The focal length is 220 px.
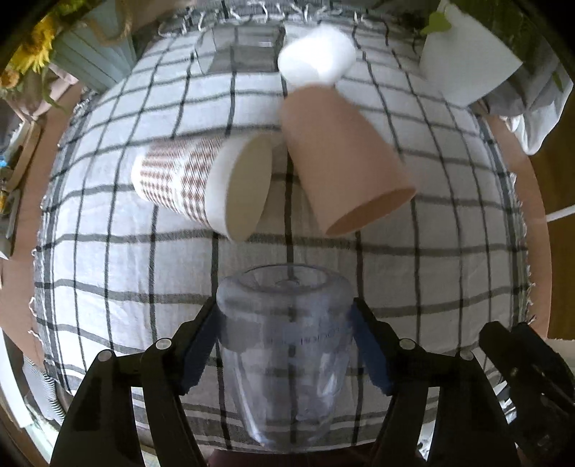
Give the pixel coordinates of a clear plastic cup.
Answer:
(285, 345)

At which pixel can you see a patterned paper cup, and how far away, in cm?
(201, 186), 11.3 cm

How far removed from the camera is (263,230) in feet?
0.567

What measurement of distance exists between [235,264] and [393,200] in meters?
0.132

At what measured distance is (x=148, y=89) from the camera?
0.655ft

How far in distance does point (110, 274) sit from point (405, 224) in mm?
281

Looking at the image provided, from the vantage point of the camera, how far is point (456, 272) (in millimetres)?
171

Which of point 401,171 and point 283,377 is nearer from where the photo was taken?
point 283,377

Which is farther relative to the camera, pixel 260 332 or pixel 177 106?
pixel 177 106

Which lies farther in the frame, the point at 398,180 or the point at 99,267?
the point at 99,267

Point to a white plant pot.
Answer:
[463, 64]

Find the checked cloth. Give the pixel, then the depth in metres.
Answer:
(413,280), 0.169 metres

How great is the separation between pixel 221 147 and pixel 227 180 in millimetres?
24

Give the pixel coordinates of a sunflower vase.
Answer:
(93,54)

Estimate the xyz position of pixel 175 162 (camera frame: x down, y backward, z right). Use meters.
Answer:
(-0.051, -0.119, -0.068)

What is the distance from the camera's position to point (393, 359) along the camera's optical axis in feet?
0.210

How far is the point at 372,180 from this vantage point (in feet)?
0.352

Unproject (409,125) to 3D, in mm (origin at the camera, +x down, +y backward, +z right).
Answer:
(-136, -197, 143)

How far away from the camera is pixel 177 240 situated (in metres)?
0.170

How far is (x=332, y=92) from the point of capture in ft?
0.445

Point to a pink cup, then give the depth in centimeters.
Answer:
[345, 158], 11.5 centimeters

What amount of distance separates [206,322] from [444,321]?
8.11 inches

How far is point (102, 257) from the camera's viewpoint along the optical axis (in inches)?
6.50
